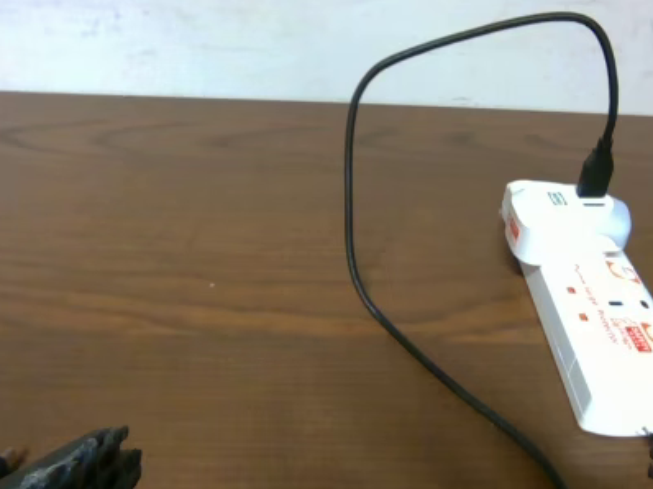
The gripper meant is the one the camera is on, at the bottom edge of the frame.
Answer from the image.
the adapter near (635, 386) lateral side vs the fingertips: right
the black plug lateral side vs the fingertips: right
the adapter along-axis offset from the gripper tips (inches): 5.0
forward reach from fingertips to the black plug (inches): 9.2
